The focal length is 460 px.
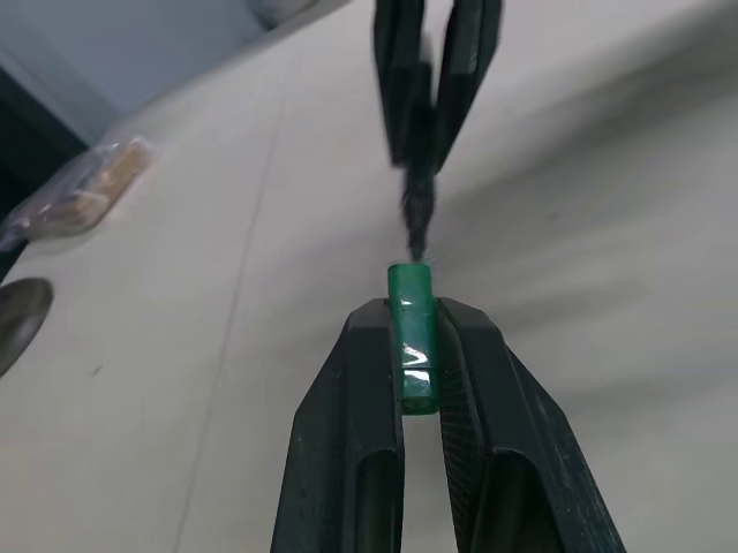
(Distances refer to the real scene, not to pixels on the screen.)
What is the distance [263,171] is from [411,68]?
0.948ft

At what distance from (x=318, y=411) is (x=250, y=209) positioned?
0.319 metres

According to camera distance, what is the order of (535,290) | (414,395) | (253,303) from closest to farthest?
(414,395) → (535,290) → (253,303)

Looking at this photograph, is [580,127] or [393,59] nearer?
[393,59]

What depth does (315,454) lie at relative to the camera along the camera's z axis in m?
0.062

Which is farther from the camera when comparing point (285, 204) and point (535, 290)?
point (285, 204)

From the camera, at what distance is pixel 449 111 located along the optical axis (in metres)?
0.131

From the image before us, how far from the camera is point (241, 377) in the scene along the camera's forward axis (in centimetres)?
25.3

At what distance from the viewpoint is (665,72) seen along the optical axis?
0.797 ft

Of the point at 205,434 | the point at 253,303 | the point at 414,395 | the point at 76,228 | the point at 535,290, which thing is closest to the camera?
the point at 414,395

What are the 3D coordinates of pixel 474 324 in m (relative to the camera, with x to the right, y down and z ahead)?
(0.019, 0.008, 0.082)

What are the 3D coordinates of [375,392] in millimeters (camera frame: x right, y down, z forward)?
(1, 17, 67)

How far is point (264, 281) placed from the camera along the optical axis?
296 mm

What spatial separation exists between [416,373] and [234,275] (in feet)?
0.818

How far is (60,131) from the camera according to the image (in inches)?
35.20

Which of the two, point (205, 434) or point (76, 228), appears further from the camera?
point (76, 228)

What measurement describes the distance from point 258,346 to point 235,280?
0.226 feet

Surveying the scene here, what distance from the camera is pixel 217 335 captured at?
0.936 ft

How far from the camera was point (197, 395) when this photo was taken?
0.260 metres

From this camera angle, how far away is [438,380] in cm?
9.0

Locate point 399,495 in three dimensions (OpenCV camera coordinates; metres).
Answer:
(0.004, 0.030, 0.062)

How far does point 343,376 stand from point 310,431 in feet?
0.035

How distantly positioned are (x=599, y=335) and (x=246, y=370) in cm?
17.8
